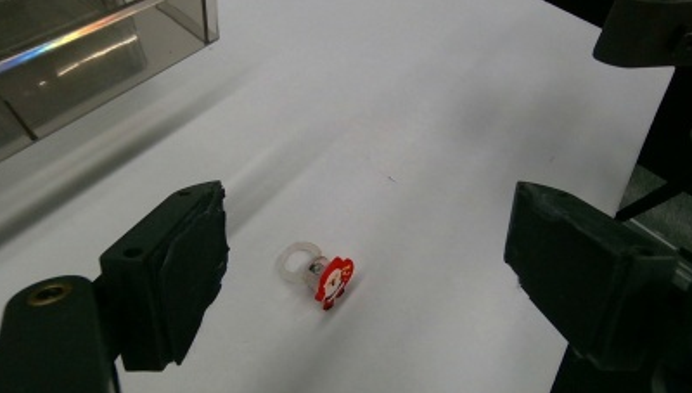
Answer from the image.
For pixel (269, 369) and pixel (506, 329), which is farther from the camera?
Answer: pixel (506, 329)
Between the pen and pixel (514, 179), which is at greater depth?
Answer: pen not visible
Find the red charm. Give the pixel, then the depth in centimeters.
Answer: (317, 276), 17.0 centimeters
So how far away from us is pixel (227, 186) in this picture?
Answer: 19.8 centimeters
